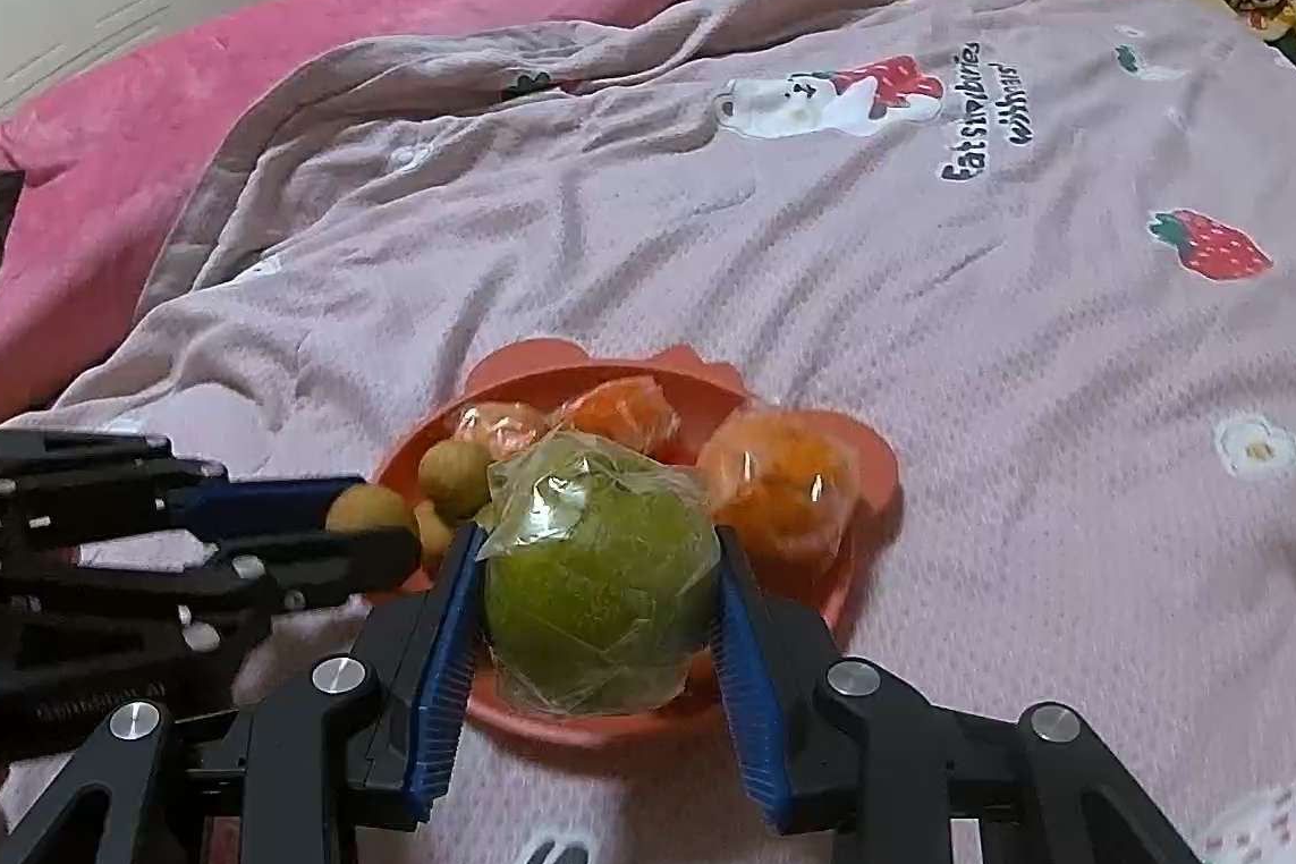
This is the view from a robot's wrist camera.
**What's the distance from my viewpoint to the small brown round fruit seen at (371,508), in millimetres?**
172 mm

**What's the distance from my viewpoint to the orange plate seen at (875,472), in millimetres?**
191 mm

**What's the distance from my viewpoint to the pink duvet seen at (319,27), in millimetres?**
474 mm

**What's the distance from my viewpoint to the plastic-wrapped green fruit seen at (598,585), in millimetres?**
97 mm

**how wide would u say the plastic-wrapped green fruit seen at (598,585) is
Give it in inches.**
1.4 in

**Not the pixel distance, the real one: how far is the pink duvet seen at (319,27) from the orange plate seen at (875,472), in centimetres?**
51.3 cm

